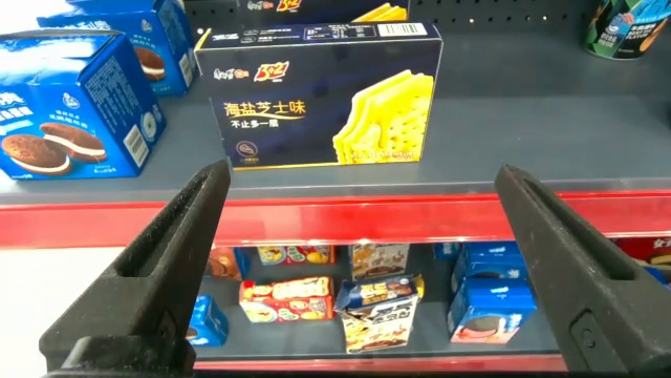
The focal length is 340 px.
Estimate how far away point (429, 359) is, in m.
0.576
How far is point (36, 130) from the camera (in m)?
0.262
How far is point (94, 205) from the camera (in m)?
0.282
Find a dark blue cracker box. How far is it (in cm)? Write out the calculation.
Pixel: (326, 100)
Endpoints: (210, 98), (434, 89)
Size in pixels = sqrt((434 - 210)**2 + (98 - 89)**2) = 224 px
Real size ~ 16.3 cm
Depth = focal length * real size / size in pixels = 340 * 16.3 / 224 = 24.7 cm
